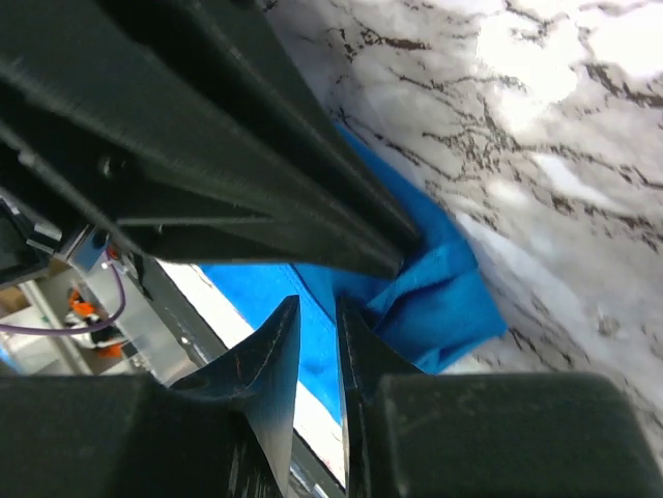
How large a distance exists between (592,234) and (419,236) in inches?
1.73

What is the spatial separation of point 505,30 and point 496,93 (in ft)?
0.042

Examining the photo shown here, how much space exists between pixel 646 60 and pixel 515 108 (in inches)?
0.95

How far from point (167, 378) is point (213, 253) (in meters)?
0.706

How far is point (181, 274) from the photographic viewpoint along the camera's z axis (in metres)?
0.346

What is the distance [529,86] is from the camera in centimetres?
8.5

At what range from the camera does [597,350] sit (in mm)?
104

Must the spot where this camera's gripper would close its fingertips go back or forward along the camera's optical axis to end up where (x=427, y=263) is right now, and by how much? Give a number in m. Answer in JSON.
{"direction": "back", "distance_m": 0.030}

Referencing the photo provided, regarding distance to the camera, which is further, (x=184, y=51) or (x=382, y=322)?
(x=382, y=322)

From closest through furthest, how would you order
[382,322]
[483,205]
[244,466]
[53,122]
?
1. [244,466]
2. [53,122]
3. [483,205]
4. [382,322]

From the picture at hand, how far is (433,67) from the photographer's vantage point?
99mm

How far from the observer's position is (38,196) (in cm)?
10.9

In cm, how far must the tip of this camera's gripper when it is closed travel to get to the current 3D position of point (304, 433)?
21.0

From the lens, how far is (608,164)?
8.2 cm

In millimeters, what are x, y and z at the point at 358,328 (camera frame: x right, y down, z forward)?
(7, 21, 109)

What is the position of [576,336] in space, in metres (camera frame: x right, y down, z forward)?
(0.064, 0.022, 0.106)

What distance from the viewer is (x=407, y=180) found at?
12.1 cm

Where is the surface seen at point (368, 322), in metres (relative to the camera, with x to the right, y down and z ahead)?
(0.011, 0.024, 0.137)

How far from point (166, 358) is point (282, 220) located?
23.63 inches

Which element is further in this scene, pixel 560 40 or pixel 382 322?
pixel 382 322

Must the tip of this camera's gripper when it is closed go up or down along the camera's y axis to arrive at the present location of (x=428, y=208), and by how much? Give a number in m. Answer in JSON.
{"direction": "up", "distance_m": 0.032}

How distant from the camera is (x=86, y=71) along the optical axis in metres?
0.068

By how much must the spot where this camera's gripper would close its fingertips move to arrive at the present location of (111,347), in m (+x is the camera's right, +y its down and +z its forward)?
(-1.101, 0.456, 1.853)

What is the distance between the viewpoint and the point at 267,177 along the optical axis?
0.300 ft

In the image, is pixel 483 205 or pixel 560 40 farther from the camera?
pixel 483 205

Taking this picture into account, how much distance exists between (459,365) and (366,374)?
80 millimetres

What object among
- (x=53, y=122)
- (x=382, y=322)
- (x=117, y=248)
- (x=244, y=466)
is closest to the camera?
(x=244, y=466)
